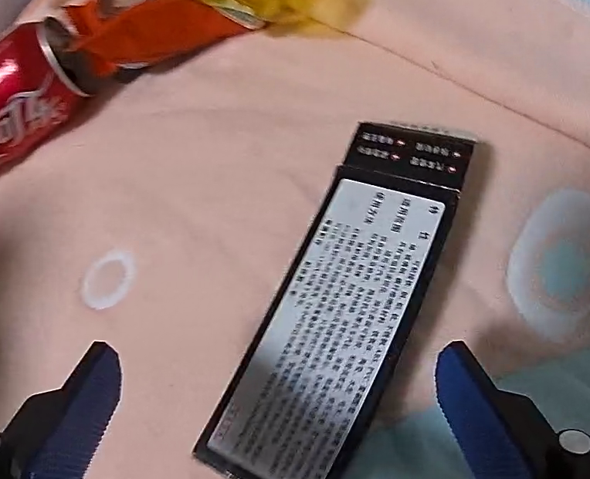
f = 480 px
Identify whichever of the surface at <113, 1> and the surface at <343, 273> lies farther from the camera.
the surface at <113, 1>
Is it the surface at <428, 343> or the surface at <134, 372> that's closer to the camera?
the surface at <428, 343>
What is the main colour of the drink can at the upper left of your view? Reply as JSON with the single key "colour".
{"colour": "red"}
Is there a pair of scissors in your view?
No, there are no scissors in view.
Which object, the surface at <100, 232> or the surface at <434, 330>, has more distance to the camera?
the surface at <100, 232>
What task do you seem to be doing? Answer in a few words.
Reaching to pick up a box
